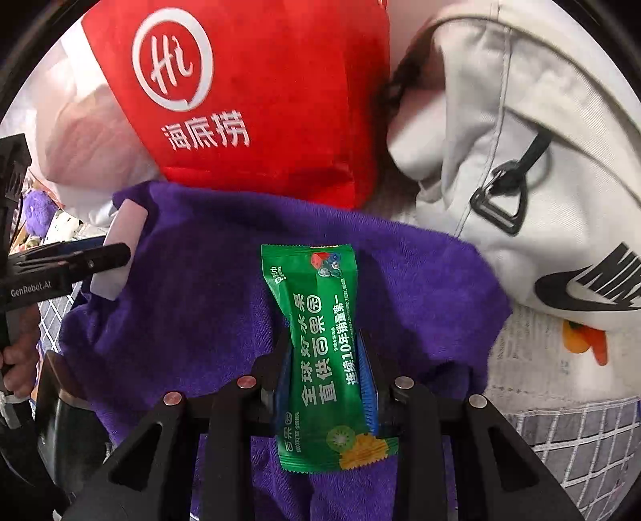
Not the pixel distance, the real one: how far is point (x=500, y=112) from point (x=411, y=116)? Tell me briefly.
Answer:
The vector from point (x=500, y=112) to point (x=411, y=116) has a length of 6.0 cm.
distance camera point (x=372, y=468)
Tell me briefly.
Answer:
The distance between the lens and point (x=372, y=468) is 10.1 cm.
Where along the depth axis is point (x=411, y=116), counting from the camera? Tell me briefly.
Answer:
The distance from the camera to point (x=411, y=116) is 12.7 cm.
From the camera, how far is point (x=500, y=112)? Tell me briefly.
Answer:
The distance between the lens and point (x=500, y=112) is 8.1 cm.
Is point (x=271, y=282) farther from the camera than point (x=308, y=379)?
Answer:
yes
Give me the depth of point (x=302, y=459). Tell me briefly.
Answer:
Point (x=302, y=459) lies at roughly 7.9 cm from the camera.
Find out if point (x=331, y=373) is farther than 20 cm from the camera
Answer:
no
